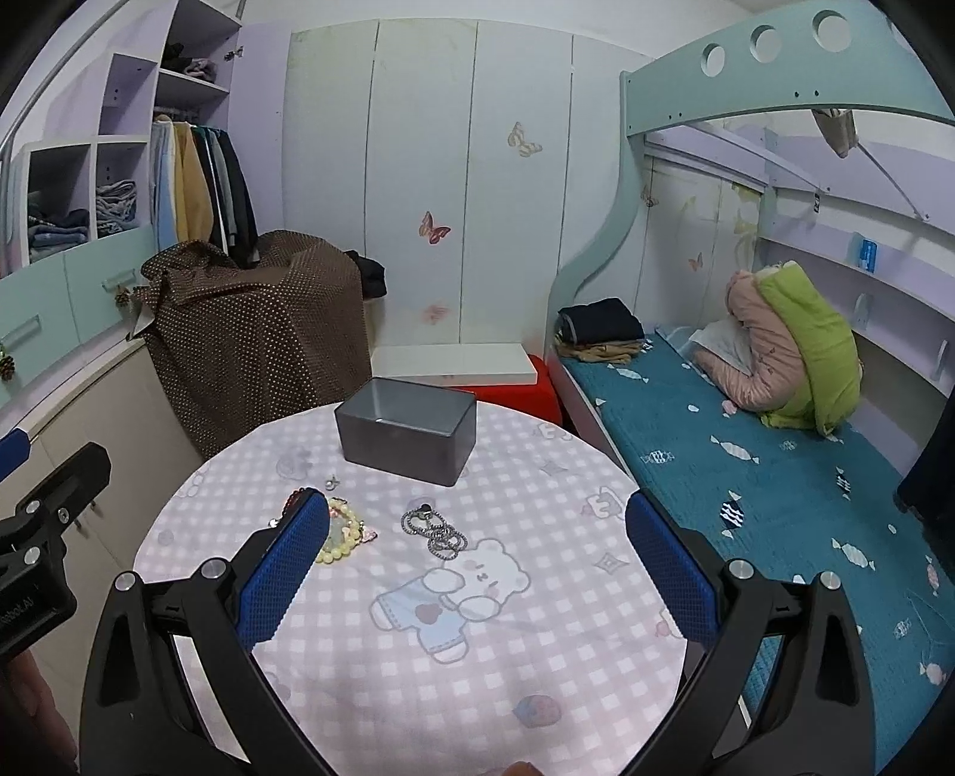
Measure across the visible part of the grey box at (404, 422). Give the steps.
Real span ~ 11.1 cm
Opposite edges: (396, 474), (412, 383)
Span in the image = sqrt((412 - 396)**2 + (474 - 383)**2) = 92 px
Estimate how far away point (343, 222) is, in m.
1.303
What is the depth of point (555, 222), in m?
1.379
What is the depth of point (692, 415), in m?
1.039
